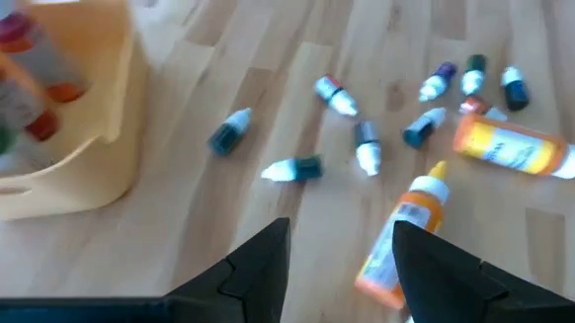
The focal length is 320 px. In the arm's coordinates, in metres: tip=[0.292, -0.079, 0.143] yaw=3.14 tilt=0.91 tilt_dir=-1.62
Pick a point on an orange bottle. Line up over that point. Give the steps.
Orange bottle: pixel (504, 143)
Spot straight below the gripper: (321, 312)
Gap right in the image: about 0.147 m
Gap up in the image: about 0.121 m
Image right, in the arm's axes = (cos(yaw), sin(yaw)) = (cos(3.14), sin(3.14)) = (-1.000, 0.002)
Image up, in the arm's axes = (-sin(yaw), cos(yaw)) = (-0.002, -1.000)
Move = gap right * image right + gap up * image up = 0.147 * (-1.000, 0.002) + 0.121 * (-0.002, -1.000) = (-0.147, -0.121) m
New position = tip + move = (0.292, -0.079) + (-0.147, -0.121) = (0.145, -0.200) m
Length of the move = sqrt((-0.147)^2 + (-0.121)^2) = 0.190 m
Lined up before the move (within 0.02 m)? 0.190 >= 0.02, so no
